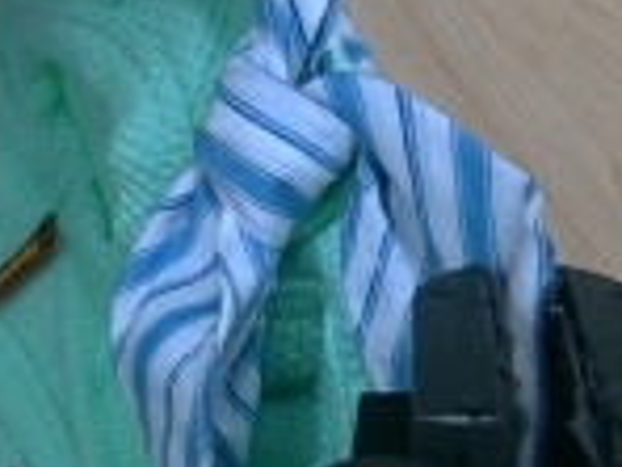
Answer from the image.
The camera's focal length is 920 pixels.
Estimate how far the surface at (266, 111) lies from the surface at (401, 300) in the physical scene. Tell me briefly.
Close to 2.5 cm.
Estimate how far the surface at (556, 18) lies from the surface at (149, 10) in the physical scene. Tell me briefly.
Close to 20.7 cm.
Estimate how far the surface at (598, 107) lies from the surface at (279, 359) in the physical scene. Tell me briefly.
Close to 20.6 cm.
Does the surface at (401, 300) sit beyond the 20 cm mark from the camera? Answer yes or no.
no
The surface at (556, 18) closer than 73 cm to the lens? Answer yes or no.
yes
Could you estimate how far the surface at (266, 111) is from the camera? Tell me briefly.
About 10.2 cm from the camera.
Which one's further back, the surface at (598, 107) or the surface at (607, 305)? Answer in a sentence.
The farther one is the surface at (598, 107).
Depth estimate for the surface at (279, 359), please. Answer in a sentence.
That's 10.6 cm.
